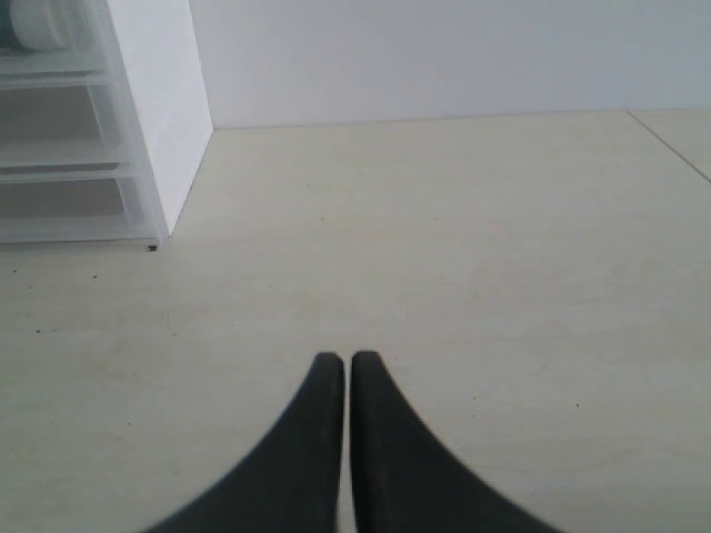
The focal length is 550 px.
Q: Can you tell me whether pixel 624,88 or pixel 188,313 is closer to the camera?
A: pixel 188,313
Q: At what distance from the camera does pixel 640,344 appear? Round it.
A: roughly 14 inches
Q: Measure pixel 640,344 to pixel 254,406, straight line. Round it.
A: roughly 10 inches
